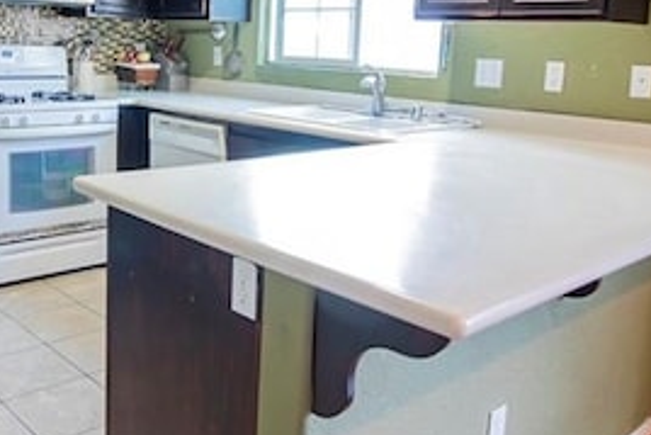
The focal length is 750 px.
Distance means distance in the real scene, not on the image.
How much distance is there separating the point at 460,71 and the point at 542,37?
383 millimetres

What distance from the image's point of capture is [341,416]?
1.42 meters

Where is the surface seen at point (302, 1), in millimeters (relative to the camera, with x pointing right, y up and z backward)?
(-132, 1142, -3914)

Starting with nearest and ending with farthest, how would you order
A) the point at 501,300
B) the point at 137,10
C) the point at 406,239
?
1. the point at 501,300
2. the point at 406,239
3. the point at 137,10

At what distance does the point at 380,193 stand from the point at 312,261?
0.58m

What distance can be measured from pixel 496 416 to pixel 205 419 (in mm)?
695

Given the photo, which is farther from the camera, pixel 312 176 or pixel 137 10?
pixel 137 10

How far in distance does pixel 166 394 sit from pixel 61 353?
1340 millimetres

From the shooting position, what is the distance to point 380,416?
1.52 meters

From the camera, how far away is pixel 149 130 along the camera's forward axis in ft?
12.6

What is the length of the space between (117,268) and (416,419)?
758 mm

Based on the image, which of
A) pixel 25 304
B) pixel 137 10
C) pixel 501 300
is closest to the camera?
pixel 501 300

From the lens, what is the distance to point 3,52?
3.81 meters

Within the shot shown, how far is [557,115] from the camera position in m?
2.98

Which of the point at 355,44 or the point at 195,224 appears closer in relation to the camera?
the point at 195,224

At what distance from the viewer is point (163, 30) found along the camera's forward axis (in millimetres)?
4555

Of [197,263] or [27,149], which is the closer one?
[197,263]

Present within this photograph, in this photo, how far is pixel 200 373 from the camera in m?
1.60

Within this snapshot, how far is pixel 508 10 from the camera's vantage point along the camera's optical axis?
8.87 ft

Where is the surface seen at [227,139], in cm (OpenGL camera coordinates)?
(-46, 36, -337)

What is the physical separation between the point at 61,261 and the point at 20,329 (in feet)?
2.26

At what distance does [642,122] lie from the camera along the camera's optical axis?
278 cm

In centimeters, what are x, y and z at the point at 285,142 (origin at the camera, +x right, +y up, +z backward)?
(-18, 32, -317)
